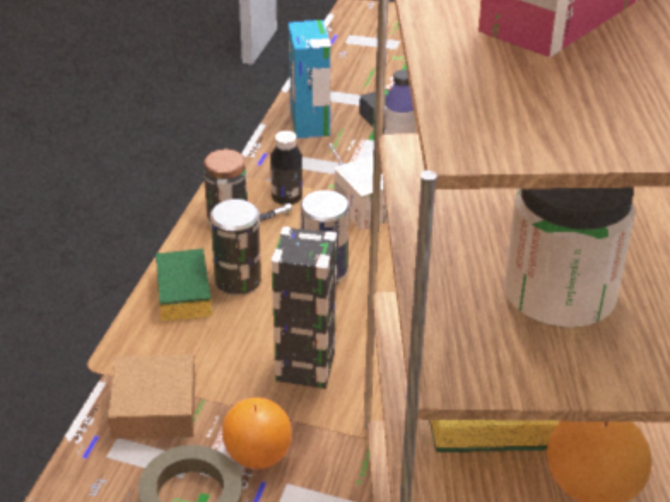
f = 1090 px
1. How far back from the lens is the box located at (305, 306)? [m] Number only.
1.29
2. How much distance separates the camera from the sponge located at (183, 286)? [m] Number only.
1.46
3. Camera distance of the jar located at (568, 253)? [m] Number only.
0.81
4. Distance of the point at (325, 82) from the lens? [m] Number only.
1.75
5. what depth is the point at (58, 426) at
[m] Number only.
2.17
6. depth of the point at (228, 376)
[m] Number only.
1.38
